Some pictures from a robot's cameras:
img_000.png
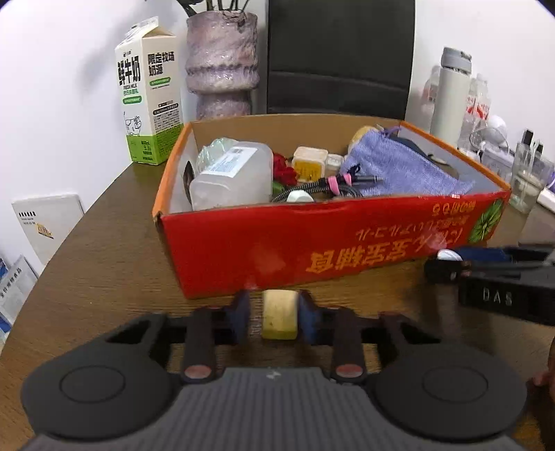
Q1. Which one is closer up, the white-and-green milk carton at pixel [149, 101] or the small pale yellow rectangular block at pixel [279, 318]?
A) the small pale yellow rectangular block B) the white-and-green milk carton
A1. A

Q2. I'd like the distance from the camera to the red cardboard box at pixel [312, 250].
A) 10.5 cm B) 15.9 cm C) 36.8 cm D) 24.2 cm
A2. B

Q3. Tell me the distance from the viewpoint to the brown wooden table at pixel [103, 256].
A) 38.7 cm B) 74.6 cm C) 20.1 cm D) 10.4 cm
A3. C

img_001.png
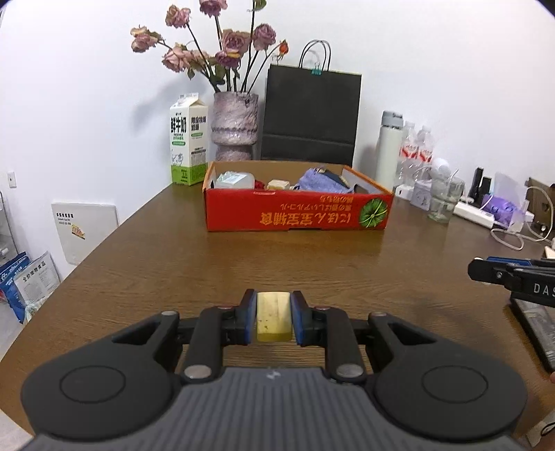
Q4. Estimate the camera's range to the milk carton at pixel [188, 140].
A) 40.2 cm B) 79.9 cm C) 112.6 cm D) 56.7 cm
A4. D

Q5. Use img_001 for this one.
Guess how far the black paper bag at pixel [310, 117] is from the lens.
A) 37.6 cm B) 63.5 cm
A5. B

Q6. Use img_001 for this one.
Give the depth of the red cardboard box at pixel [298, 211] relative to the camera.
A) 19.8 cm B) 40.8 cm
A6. B

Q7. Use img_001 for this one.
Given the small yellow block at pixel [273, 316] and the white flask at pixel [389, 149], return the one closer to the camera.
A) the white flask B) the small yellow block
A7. B

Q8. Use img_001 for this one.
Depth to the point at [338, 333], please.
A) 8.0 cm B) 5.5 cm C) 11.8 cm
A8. A

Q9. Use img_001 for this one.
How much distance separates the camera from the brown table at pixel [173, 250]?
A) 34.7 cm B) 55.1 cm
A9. A

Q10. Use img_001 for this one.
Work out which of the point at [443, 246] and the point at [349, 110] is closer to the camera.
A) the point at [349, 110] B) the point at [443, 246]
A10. B

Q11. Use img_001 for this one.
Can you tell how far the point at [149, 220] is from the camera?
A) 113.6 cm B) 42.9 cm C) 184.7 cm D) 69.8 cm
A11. B

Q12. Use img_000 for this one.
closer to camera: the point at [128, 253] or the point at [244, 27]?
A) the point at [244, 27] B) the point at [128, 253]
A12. B

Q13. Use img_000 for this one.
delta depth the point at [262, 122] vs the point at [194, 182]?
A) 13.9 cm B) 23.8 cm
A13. A

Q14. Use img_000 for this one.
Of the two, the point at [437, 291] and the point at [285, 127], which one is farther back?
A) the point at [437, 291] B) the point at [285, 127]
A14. B

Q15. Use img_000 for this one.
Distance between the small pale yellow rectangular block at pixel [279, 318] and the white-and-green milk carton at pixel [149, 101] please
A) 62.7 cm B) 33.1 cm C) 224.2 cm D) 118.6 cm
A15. B

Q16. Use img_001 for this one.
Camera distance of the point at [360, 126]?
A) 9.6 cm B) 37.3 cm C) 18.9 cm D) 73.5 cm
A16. D

